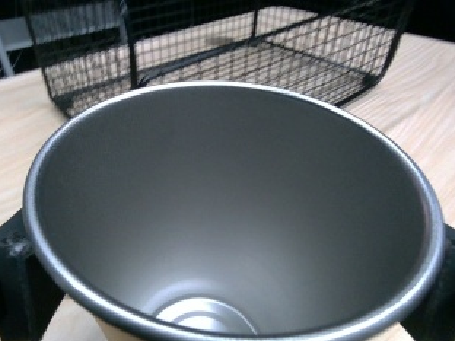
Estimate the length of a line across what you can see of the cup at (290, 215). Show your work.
Physical span ≈ 8.1 cm
Opposite edges: (25, 215), (441, 215)
Span in pixels = 441 − 25 = 416 px
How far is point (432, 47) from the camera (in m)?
0.47
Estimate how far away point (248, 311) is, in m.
0.12
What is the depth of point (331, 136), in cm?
9.1
